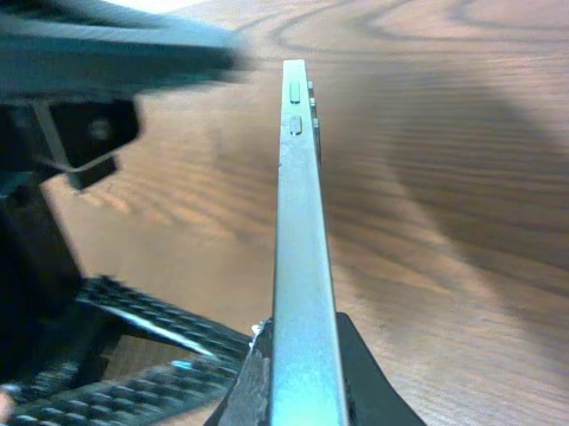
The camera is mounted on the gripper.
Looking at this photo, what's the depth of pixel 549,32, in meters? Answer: Close to 0.275 m.
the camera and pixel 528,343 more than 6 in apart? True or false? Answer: true
